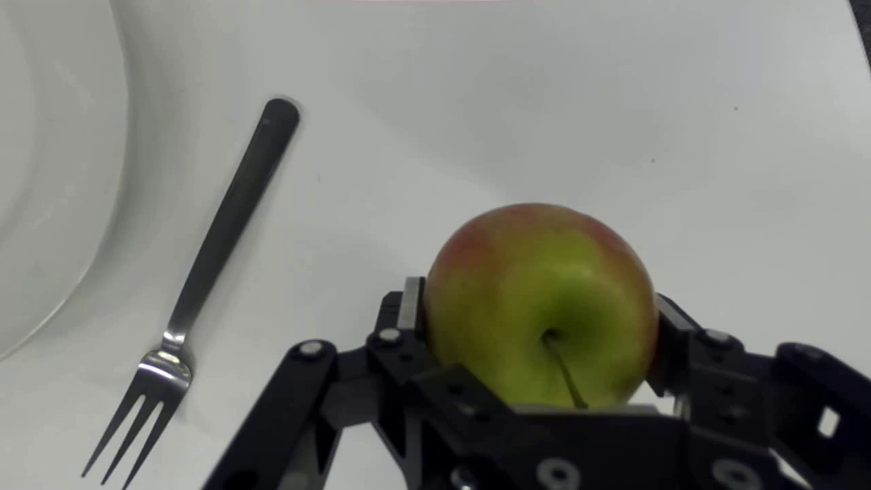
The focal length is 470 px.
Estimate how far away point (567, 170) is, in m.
0.22
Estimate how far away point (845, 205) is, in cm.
22.5
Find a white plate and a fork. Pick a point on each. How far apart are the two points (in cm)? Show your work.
White plate: pixel (60, 204), depth ≈ 19.2 cm
Fork: pixel (224, 225), depth ≈ 21.1 cm
Offset in the image plane ≈ 6.0 cm
Depth offset = 21.1 - 19.2 = 1.9 cm
Total distance = √(offset in the image plane² + depth offset²) = √(6.0² + 1.9²) = 6.3 cm
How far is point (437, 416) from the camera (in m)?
0.09
